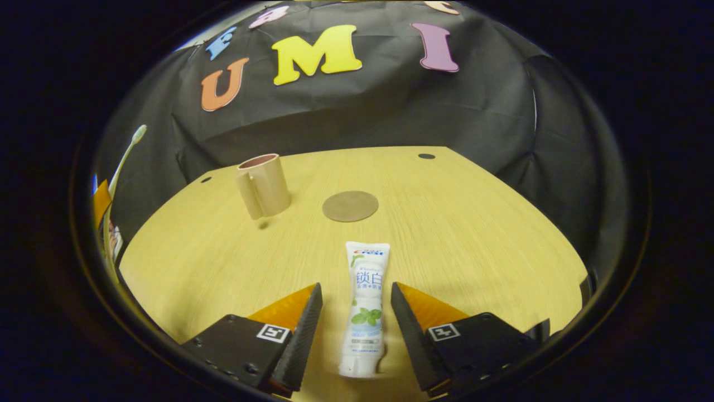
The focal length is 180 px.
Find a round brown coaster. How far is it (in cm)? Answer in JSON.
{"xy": [350, 206], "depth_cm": 28.4}
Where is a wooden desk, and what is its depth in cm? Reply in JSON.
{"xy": [474, 223], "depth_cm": 21.7}
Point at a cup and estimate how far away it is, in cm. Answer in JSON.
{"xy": [263, 185], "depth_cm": 24.4}
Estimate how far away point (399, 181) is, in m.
0.353
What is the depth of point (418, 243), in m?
0.199
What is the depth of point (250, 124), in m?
0.533
